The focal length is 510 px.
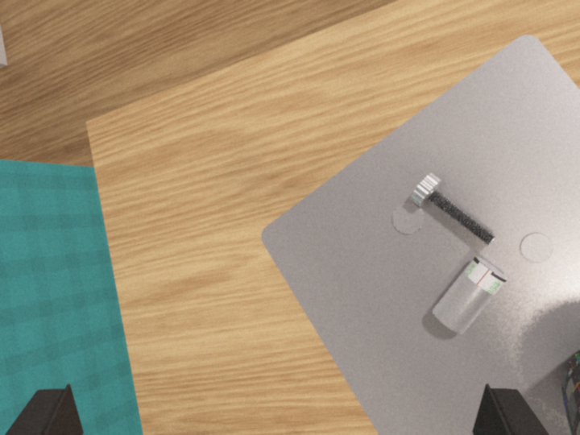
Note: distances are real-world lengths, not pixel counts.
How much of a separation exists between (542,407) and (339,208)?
0.202 m

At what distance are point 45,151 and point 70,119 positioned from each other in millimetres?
127

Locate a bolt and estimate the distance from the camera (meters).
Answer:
(448, 206), 0.363 meters

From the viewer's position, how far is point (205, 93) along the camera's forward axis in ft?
1.511

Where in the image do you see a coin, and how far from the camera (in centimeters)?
[408, 218], 38.8 centimeters

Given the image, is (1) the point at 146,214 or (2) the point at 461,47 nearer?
(2) the point at 461,47

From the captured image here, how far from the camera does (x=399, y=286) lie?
0.394 meters

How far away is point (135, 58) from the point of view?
131.2cm

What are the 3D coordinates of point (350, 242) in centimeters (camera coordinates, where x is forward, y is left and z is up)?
(40.9, -4.9, -2.0)

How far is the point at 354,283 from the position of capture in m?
0.409

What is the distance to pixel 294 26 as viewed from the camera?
113.1cm

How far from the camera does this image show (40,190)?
2.204ft

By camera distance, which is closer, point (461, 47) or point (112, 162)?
point (461, 47)

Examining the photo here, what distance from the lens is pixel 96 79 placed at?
136.7 cm

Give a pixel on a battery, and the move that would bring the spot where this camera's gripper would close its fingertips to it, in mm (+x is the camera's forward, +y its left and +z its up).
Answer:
[469,295], offset (229, -125, -8)

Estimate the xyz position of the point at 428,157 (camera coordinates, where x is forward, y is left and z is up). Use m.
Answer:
(0.383, -0.103, 0.045)

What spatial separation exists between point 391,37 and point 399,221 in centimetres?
14.1

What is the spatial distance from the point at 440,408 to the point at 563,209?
0.558 feet

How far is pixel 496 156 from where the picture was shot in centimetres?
36.3

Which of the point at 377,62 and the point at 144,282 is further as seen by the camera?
the point at 144,282
